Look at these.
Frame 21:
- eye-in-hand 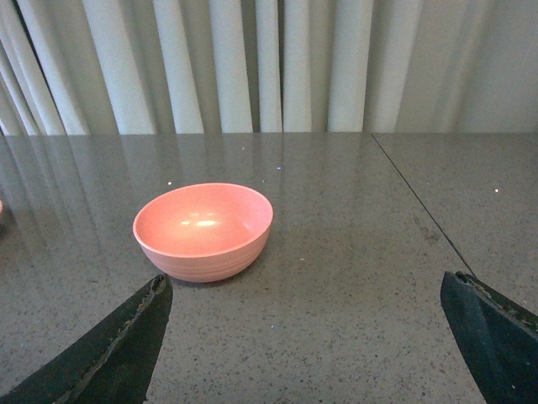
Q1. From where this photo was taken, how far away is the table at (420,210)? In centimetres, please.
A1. The camera is 43.3 cm from the table at (420,210).

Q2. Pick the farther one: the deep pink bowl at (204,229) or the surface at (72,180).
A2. The surface at (72,180) is farther.

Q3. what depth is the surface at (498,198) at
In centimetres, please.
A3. The camera is 46.0 cm from the surface at (498,198).

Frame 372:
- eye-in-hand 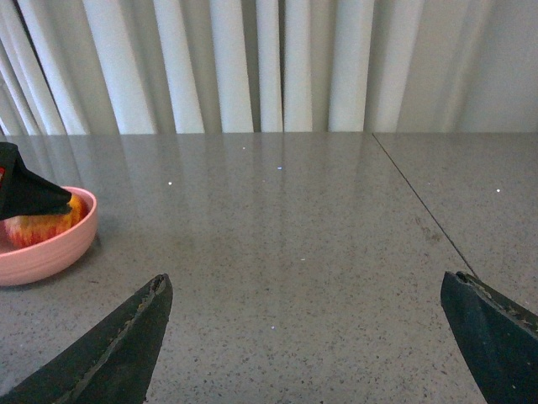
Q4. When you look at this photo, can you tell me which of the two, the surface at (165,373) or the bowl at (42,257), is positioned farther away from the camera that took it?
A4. Probably the bowl at (42,257).

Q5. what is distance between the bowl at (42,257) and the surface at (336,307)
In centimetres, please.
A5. roughly 25.6 cm

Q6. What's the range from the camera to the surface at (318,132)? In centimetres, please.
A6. Depth: 70.6 cm.

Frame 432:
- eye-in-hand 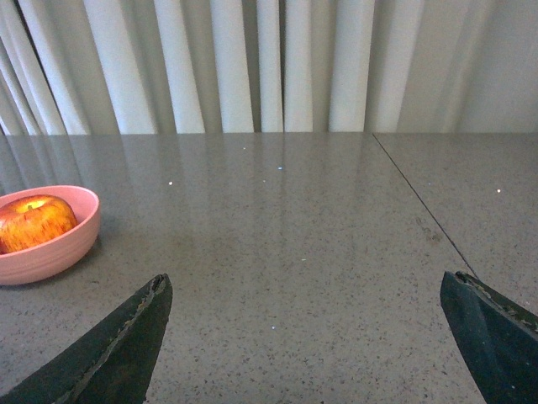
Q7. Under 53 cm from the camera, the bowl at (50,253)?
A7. yes

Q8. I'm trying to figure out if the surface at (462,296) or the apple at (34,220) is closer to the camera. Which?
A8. Closer: the surface at (462,296)

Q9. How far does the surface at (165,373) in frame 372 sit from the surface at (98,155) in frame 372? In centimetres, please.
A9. It comes to 49.3 cm.

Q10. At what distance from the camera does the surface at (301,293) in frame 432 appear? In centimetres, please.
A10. Looks like 30.7 cm.

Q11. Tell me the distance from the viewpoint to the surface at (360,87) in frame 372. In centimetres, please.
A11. Somewhere near 66.7 cm.

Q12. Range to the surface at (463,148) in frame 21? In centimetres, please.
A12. Its depth is about 62.2 cm.

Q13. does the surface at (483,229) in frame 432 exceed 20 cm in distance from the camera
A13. yes

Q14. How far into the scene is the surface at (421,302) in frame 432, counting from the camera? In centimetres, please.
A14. It's 29.3 cm away.

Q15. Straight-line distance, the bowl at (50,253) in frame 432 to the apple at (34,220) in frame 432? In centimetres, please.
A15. approx 4.8 cm

